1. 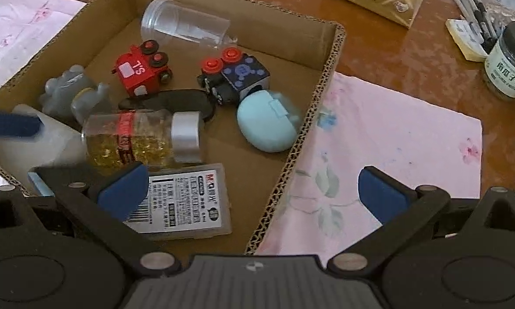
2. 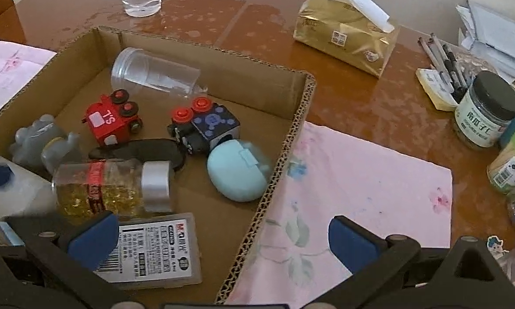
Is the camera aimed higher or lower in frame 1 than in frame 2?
lower

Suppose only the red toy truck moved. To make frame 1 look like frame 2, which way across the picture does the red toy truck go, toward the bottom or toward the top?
toward the bottom

